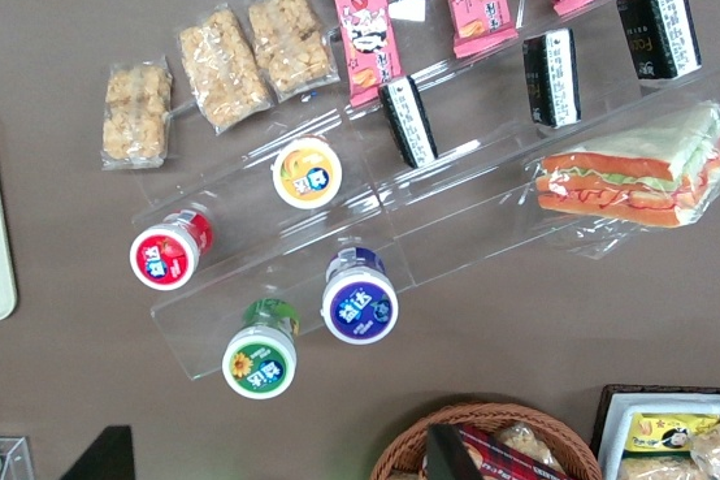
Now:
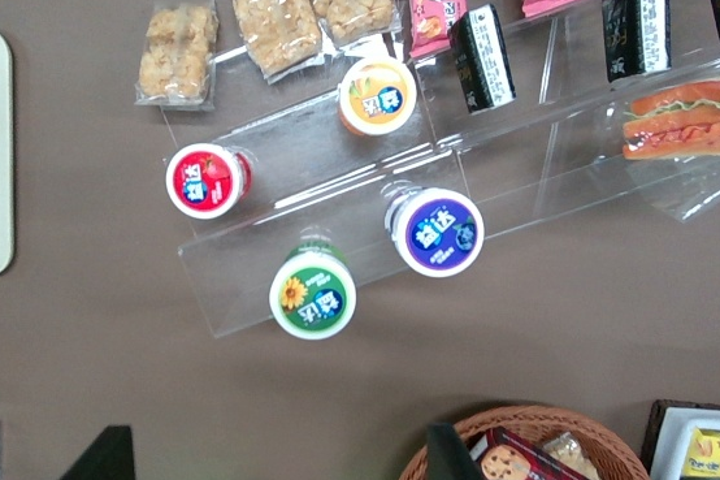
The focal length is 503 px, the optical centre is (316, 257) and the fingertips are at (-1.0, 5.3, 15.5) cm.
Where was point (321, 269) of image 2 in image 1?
[262, 344]
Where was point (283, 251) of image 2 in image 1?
[241, 306]
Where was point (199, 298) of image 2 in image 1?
[174, 349]
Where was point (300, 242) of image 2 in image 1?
[255, 298]
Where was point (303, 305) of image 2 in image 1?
[250, 373]
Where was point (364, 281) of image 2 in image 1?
[313, 327]
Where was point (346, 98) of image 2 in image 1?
[278, 180]
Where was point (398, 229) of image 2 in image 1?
[324, 307]
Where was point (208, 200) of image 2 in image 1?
[169, 275]
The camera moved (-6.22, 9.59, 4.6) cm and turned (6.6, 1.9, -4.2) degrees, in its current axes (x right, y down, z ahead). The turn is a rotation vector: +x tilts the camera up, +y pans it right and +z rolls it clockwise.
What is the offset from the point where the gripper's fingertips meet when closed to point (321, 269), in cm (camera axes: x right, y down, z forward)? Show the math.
Match in image 1: (262, 344)
Lens distortion: small
With the camera's turn undone = (262, 344) rotated by (-6.6, -1.9, 4.2) degrees = (235, 401)
Disparity in y = 401 - 269 = 132 px
Pixels from centre = 401 - 257 = 144 px
Depth = (focal length * move down - pixels from centre * move ahead) / disparity = (503 * 9.59 - 144 * 4.6) / 132 = (4823.77 - 662.4) / 132 = 4161.37 / 132 = 31.5 cm
Right of the camera = (x - centre x) * depth / focal length = (321 - 316) * 31.5 / 503 = 0.3 cm
Down from the camera = (y - centre y) * depth / focal length = (269 - 257) * 31.5 / 503 = 0.8 cm
Offset = (right, down, depth) - fingertips = (0.3, 0.8, 31.5) - (-1.0, 5.3, 15.5) = (1.3, -4.5, 16.0) cm
Between the fingers? no
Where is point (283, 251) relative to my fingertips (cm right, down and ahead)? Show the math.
Match in image 1: (241, 306)
Lens distortion: small
With the camera's turn undone = (241, 306) rotated by (-6.6, -1.9, 4.2) degrees = (217, 359)
Disparity in y = 359 - 251 = 108 px
Pixels from centre = 359 - 257 = 102 px
Depth = (focal length * move down - pixels from centre * move ahead) / disparity = (503 * 9.59 - 102 * 4.6) / 108 = (4823.77 - 469.2) / 108 = 4354.57 / 108 = 40.3 cm
Right of the camera = (x - centre x) * depth / focal length = (283 - 316) * 40.3 / 503 = -2.6 cm
Down from the camera = (y - centre y) * depth / focal length = (251 - 257) * 40.3 / 503 = -0.5 cm
Offset = (right, down, depth) - fingertips = (-2.6, -0.5, 40.3) - (-1.0, 5.3, 15.5) = (-1.6, -5.8, 24.8) cm
Between the fingers? no
